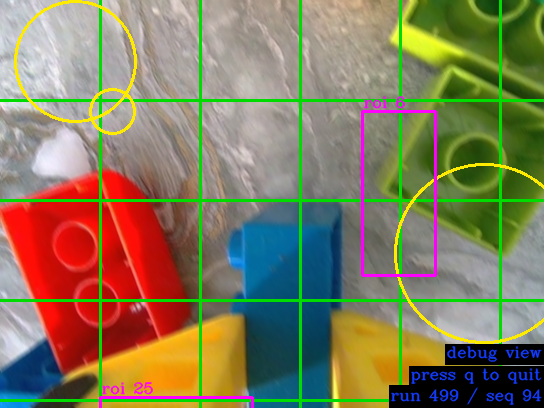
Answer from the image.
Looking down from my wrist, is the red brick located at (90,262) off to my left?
yes

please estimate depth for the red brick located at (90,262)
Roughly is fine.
4 in

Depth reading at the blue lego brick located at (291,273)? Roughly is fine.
3 in

